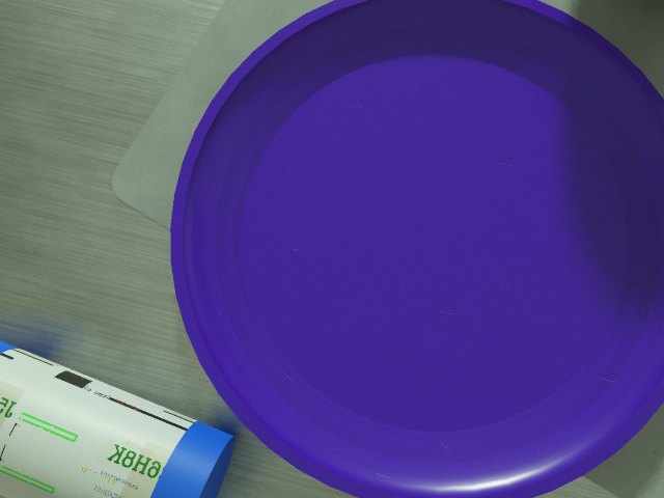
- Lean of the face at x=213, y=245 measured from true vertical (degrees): 64
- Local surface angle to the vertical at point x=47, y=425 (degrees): 68
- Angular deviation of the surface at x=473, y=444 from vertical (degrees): 67
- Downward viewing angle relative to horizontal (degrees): 81
